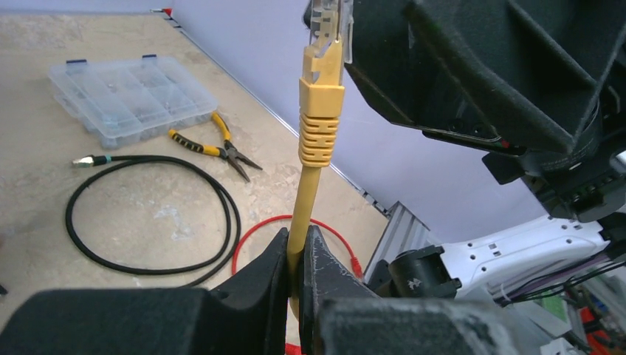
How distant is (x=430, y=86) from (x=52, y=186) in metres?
0.431

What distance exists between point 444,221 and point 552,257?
1.035 feet

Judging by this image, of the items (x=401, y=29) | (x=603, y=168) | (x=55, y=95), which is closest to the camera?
(x=401, y=29)

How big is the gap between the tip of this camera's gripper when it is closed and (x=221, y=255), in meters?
0.313

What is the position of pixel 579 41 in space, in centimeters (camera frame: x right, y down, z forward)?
(9.2, -4.9, 11.1)

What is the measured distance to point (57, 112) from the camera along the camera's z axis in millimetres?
435

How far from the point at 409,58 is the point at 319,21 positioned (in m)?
0.078

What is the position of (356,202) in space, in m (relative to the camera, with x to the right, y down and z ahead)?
(0.083, 0.046, 0.672)

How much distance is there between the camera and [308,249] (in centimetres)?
11.2

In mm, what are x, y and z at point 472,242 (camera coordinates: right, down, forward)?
(205, 83, 419)

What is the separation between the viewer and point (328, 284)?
8.4 centimetres

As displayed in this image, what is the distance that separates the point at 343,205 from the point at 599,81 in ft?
1.790

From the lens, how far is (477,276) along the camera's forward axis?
39.5 cm

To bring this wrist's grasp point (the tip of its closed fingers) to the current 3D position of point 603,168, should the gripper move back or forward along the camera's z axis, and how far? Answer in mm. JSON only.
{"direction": "forward", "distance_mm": 68}

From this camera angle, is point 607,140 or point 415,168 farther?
point 415,168

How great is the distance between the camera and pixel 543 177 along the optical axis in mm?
237

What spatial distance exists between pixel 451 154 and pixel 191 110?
1.623 feet

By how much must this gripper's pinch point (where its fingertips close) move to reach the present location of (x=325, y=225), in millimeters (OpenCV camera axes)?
(21, 57, 417)

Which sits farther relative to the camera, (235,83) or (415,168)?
(235,83)

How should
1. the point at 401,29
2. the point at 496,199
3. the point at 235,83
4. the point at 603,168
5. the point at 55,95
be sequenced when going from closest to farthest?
the point at 401,29 → the point at 603,168 → the point at 55,95 → the point at 496,199 → the point at 235,83

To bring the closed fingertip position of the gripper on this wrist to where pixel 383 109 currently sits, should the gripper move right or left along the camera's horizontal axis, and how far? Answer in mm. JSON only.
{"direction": "right", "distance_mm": 38}

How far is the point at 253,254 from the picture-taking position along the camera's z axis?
1.500 feet

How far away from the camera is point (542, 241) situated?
393mm

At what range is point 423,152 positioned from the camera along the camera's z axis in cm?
66.1

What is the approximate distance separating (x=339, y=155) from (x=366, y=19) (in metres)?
0.634

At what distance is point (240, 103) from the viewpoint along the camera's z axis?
67.4 cm

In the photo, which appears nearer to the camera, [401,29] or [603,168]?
[401,29]
